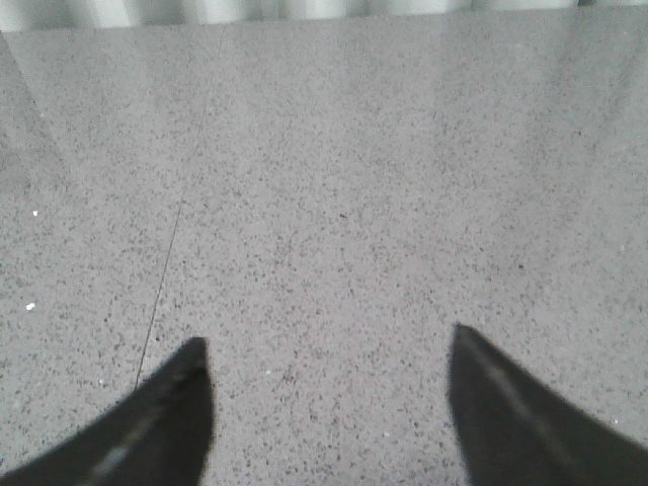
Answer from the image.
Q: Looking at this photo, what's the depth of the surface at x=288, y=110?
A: 0.47 m
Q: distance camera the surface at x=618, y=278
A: 0.32 m
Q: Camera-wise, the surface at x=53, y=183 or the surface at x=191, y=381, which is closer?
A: the surface at x=191, y=381
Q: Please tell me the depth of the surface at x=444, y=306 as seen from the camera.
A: 0.31 m
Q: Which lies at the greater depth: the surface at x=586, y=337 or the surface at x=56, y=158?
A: the surface at x=56, y=158
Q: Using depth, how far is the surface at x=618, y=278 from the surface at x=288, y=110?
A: 0.30 m
